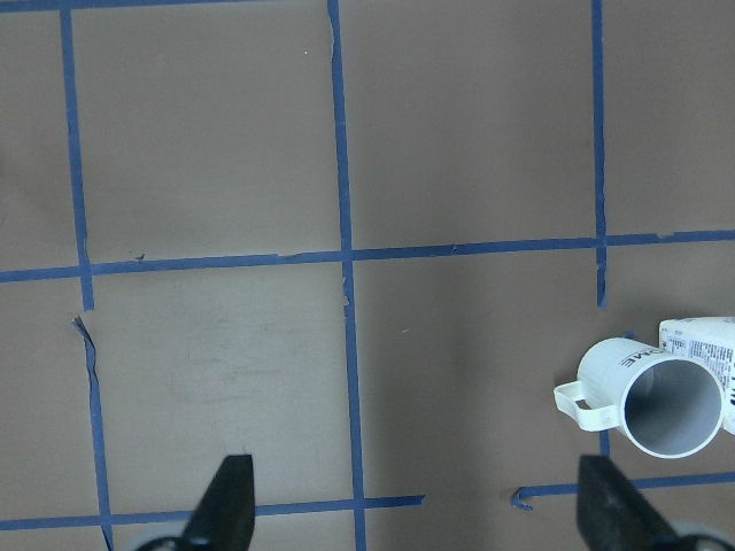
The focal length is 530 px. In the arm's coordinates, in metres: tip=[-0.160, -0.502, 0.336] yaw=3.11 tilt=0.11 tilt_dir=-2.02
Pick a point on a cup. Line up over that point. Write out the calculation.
Cup: at (659, 396)
Going straight down, the gripper lands at: (371, 333)
Gap right in the image: about 0.268 m
Gap up in the image: about -0.065 m
Image right, in the arm's axes = (cos(yaw), sin(yaw)) = (cos(3.11), sin(3.11)) = (-1.000, 0.032)
Image up, in the arm's axes = (-sin(yaw), cos(yaw)) = (-0.032, -1.000)
Move = gap right * image right + gap up * image up = 0.268 * (-1.000, 0.032) + (-0.065) * (-0.032, -1.000) = (-0.266, 0.074) m
New position = tip + move = (-0.160, -0.502) + (-0.266, 0.074) = (-0.426, -0.428) m
Length of the move = sqrt((-0.266)^2 + 0.074^2) = 0.276 m
Lined up before moving (within 0.02 m)? 0.276 >= 0.02, so no
